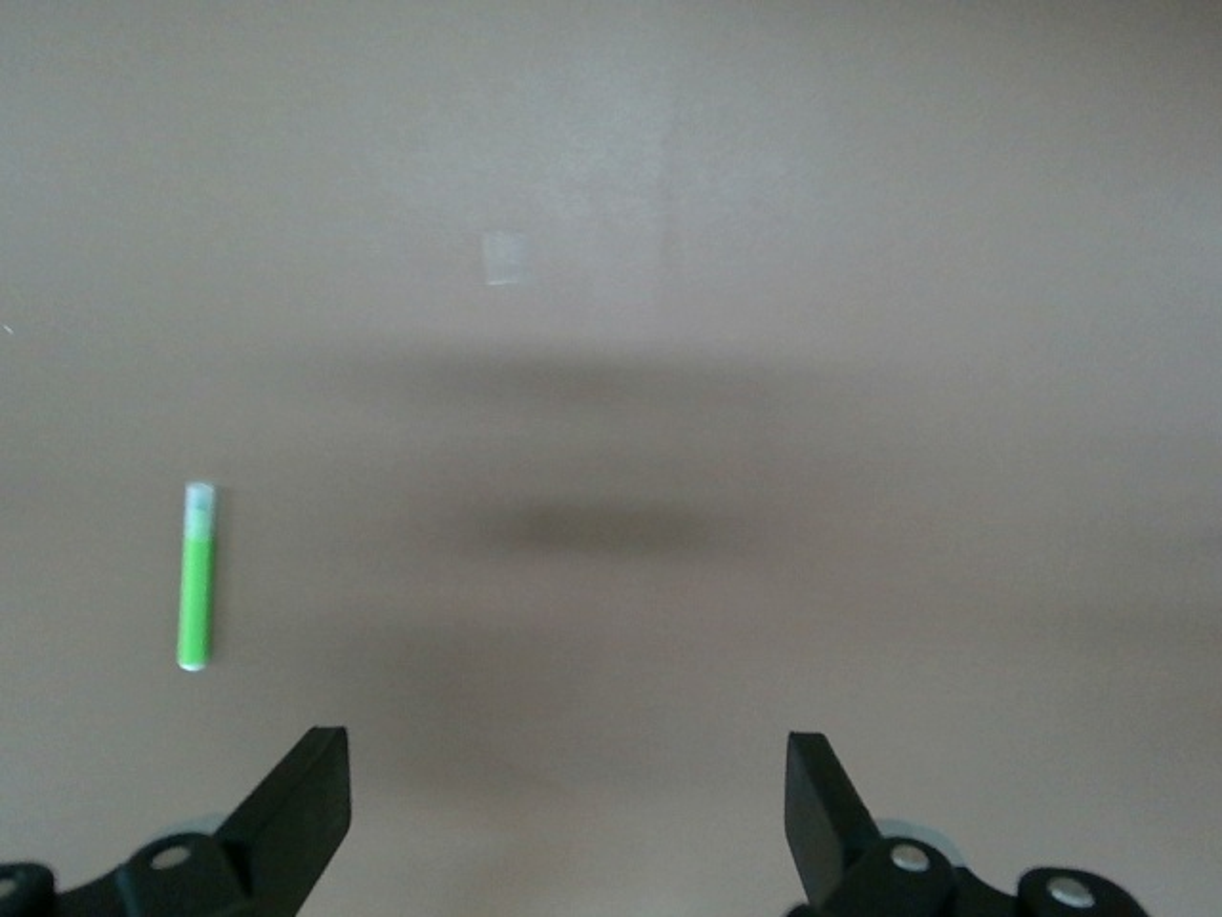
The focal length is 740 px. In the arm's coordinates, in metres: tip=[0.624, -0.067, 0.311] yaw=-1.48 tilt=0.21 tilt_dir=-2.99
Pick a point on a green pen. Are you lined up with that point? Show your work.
Green pen: pixel (197, 575)
Spot straight below the gripper: (593, 415)
Gap right in the picture ≈ -0.269 m
Gap up in the picture ≈ -0.102 m
Picture right, in the arm's axes = (cos(yaw), sin(yaw)) = (cos(-1.48), sin(-1.48)) = (0.091, -0.996)
Picture up, in the arm's axes = (-sin(yaw), cos(yaw)) = (0.996, 0.091)
Move = gap right · picture right + gap up · picture up = -0.269 · (0.091, -0.996) + (-0.102) · (0.996, 0.091) = (-0.126, 0.259) m
New position = tip + move = (0.624, -0.067) + (-0.126, 0.259) = (0.498, 0.192) m
Length of the move = √((-0.126)² + 0.259²) = 0.288 m
Lined up (within 0.02 m)? 0.288 ≥ 0.02, so no
